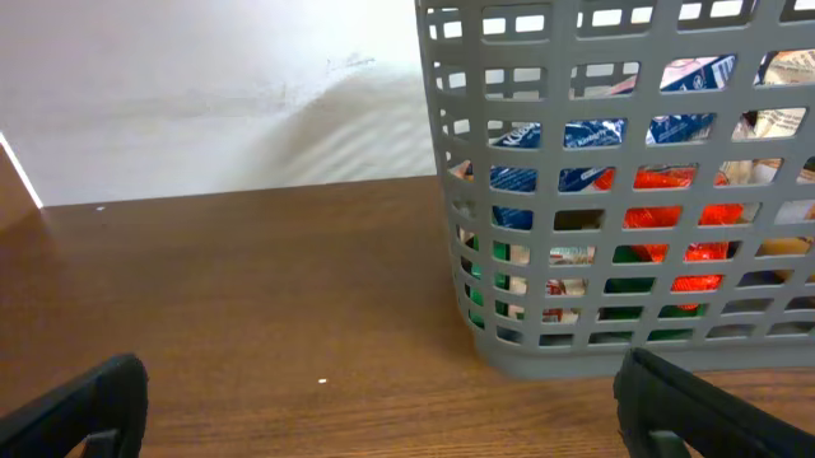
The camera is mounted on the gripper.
Prompt: Which way, up or down in its own camera frame, should the end effector shift to point directly at the basket located at x=525, y=59?
Response: up

Prompt: So is the basket located at x=525, y=59 left of the fingers, or right of them?
Response: right

